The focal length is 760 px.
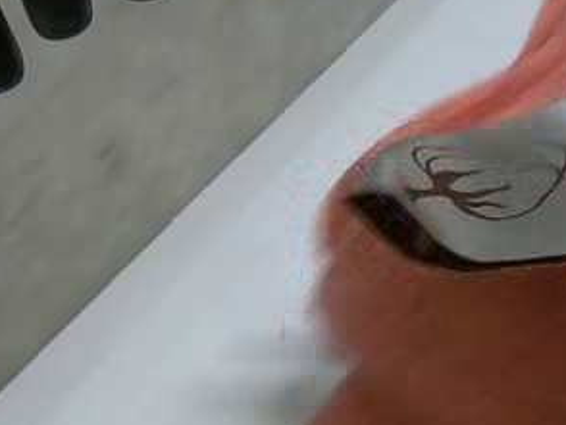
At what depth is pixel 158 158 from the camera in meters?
0.631

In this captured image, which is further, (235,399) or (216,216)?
(216,216)

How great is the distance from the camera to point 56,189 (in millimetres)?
580

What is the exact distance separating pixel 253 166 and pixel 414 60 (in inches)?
6.01

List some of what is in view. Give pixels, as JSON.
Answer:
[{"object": "white label", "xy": [488, 185]}]

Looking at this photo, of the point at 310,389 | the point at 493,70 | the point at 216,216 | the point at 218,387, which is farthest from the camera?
the point at 216,216

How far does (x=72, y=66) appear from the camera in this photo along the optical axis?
603 millimetres

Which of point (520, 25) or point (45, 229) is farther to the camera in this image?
point (45, 229)

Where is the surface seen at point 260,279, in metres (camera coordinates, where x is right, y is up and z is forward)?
(-0.009, -0.029, 0.324)

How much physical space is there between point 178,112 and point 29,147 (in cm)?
13.0

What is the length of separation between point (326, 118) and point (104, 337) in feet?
0.704

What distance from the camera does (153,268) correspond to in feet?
1.693

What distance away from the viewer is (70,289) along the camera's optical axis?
0.573 m

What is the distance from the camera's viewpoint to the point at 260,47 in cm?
70.5

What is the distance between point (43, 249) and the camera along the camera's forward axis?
56.7cm

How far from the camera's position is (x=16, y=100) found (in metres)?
0.576

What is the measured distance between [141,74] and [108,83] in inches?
1.22

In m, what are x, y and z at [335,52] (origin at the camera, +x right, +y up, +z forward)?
(0.052, 0.156, 0.752)
